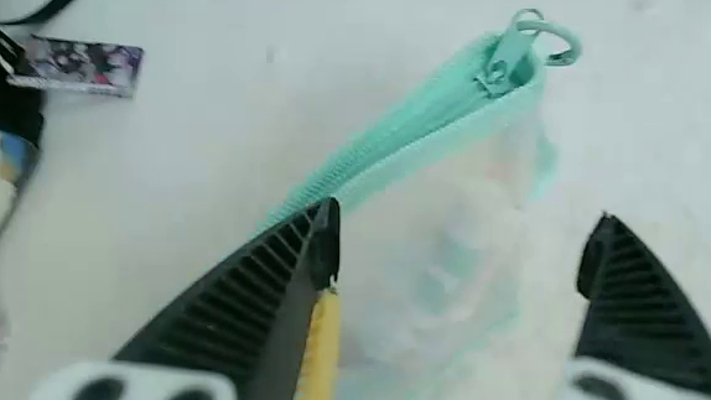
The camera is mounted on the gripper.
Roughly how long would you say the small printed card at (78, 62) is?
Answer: ~9.5 cm.
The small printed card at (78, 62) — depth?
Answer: ~49.9 cm.
